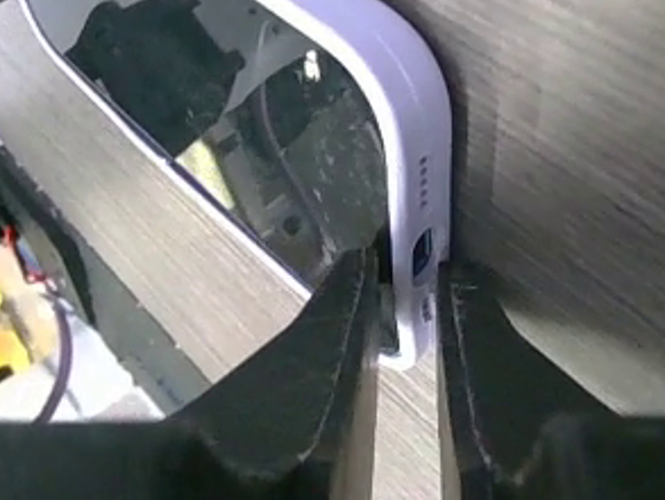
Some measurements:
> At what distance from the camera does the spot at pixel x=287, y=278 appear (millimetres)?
Looks like 191 millimetres.
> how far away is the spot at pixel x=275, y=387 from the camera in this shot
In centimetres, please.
The depth is 8.9 centimetres.
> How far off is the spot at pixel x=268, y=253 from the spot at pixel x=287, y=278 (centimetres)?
They're about 0.7 centimetres apart.
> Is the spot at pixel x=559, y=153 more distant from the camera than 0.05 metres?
Yes
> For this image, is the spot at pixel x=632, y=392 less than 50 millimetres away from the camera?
No
